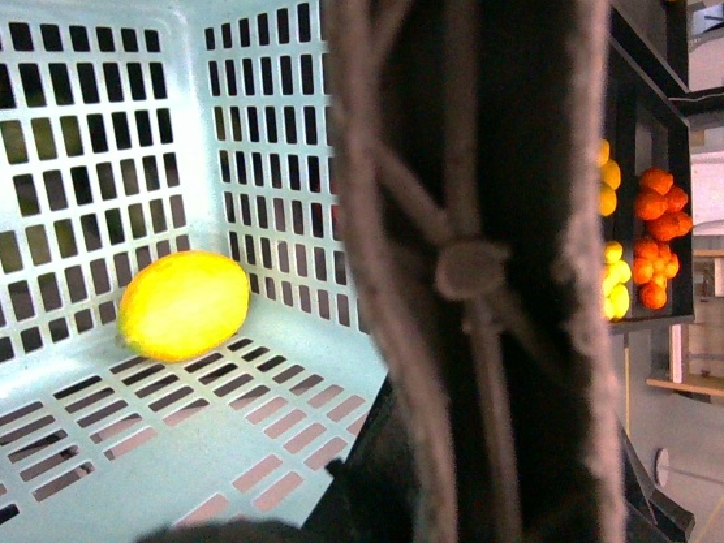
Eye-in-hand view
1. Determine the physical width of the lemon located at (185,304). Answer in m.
0.07 metres.
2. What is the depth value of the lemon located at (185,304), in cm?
30 centimetres.
